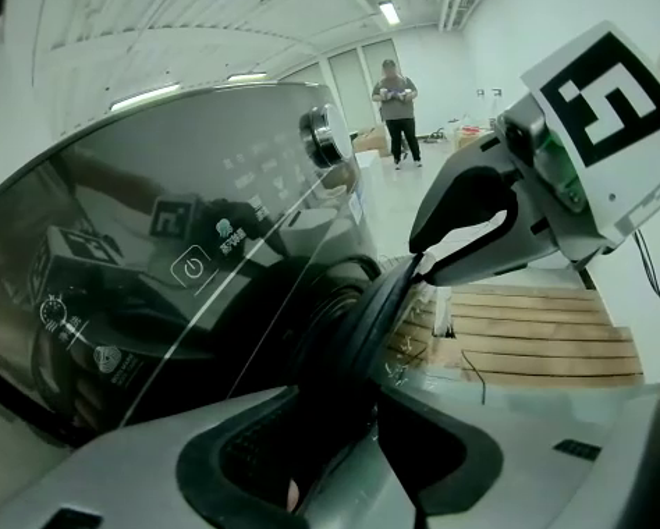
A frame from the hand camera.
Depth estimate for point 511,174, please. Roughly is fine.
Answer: 4 in
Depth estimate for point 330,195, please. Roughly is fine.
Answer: 9 in
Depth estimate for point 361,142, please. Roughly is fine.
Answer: 183 in
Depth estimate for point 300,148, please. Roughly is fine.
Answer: 7 in
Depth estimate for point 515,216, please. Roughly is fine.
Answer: 4 in
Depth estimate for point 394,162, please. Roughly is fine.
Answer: 163 in
